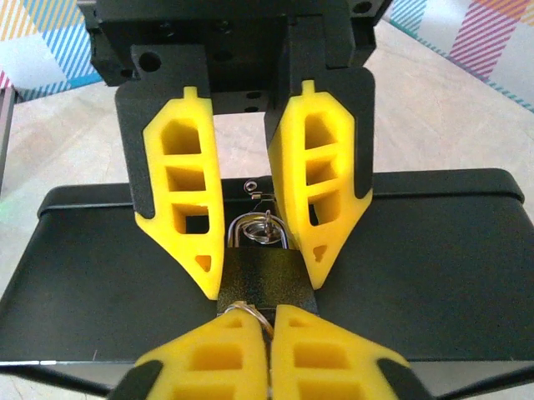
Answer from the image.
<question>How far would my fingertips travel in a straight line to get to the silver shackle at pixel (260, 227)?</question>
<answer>Approx. 2.1 inches.</answer>
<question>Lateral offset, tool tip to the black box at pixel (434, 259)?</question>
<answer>Right by 2.6 inches.</answer>
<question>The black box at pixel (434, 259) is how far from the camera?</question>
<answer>Approx. 5.1 inches.</answer>
